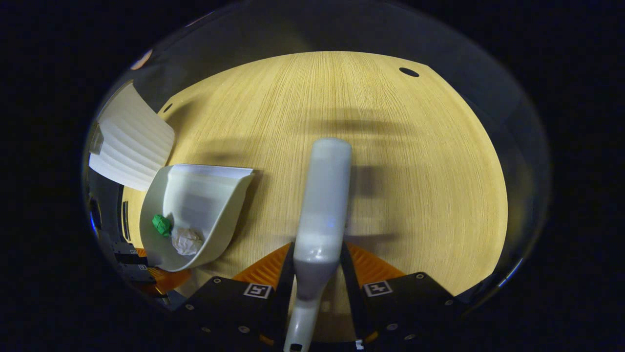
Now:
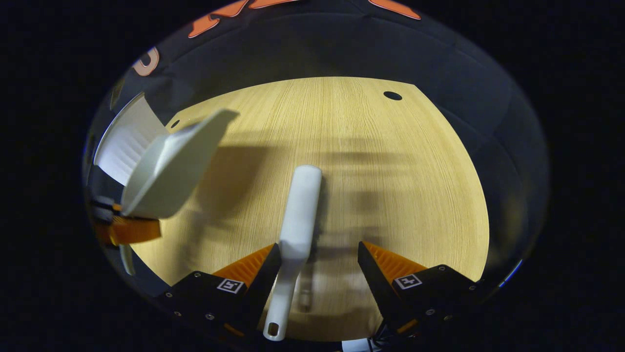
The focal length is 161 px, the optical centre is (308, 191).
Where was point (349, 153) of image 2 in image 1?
[373, 125]
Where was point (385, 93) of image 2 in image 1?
[400, 68]
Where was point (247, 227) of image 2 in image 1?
[254, 218]
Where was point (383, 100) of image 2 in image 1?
[400, 75]
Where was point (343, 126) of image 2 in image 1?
[361, 96]
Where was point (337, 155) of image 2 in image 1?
[360, 127]
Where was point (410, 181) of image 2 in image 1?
[440, 161]
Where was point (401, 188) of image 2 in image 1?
[432, 168]
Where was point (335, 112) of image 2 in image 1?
[350, 82]
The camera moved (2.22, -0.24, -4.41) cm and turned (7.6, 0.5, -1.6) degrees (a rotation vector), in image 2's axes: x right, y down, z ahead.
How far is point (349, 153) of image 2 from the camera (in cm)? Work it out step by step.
In image 1: (373, 125)
Lens distortion: too large to triangulate
Depth ≈ 24.2 cm
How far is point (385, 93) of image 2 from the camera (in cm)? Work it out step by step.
In image 1: (400, 68)
Lens distortion: too large to triangulate
Depth ≈ 30.8 cm
